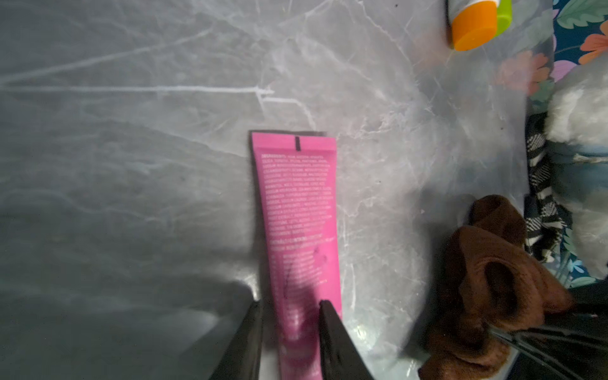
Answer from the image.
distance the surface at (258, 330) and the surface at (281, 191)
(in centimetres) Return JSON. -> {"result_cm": 5.4}
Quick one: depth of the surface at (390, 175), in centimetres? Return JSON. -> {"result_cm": 14.7}
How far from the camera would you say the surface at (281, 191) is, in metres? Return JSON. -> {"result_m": 0.089}
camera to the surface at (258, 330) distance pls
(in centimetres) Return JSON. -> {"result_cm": 8.6}
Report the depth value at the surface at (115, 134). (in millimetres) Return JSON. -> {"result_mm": 73}
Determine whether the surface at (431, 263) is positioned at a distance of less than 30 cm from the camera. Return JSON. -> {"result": true}
